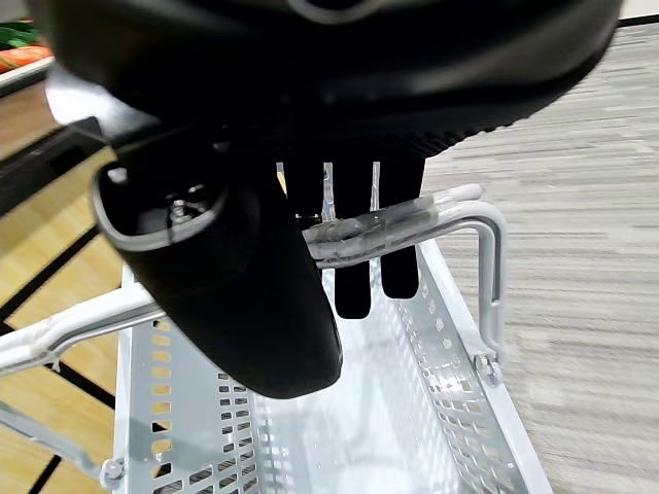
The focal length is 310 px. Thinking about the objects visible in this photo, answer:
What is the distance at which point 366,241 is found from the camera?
0.332 ft

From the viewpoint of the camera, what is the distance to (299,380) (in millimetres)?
104

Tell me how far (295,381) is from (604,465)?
646 millimetres

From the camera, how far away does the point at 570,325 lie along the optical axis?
0.65 m

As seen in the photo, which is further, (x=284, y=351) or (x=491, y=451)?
(x=491, y=451)

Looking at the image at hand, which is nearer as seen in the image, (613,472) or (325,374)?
(325,374)

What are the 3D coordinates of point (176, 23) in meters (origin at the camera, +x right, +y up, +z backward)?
(-0.021, 0.031, -0.042)

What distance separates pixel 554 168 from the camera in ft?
3.48

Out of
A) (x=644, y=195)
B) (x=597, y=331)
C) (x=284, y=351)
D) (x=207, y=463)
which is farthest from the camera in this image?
(x=644, y=195)

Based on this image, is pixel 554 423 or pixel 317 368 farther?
pixel 554 423

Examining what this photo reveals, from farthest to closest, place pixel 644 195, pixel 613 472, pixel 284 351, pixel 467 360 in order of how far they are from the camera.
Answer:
pixel 644 195 → pixel 613 472 → pixel 467 360 → pixel 284 351

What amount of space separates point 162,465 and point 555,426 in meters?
0.61

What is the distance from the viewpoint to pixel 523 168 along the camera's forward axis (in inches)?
43.67

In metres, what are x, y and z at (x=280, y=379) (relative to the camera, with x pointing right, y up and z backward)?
(-0.016, -0.040, -0.101)

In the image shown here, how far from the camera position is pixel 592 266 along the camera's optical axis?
0.75 meters

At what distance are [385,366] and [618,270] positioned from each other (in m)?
0.70

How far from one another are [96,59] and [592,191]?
47.87 inches

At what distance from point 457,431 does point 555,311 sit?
1.920ft

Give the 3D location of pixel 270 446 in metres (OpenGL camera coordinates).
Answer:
(-0.068, -0.219, -0.358)

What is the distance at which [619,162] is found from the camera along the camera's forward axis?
3.265 feet

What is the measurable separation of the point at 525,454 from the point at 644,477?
0.51 m

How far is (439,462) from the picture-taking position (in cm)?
32.7

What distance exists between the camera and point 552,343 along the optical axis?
0.64m
